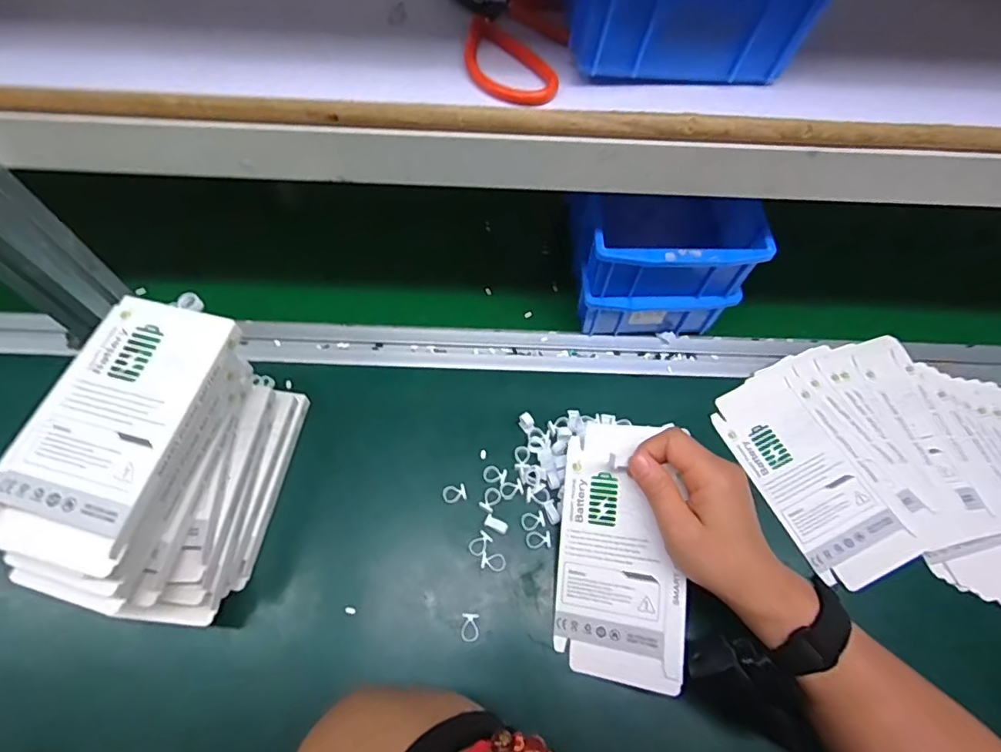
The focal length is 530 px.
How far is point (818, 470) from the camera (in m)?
0.439
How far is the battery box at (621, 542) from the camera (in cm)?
37.8
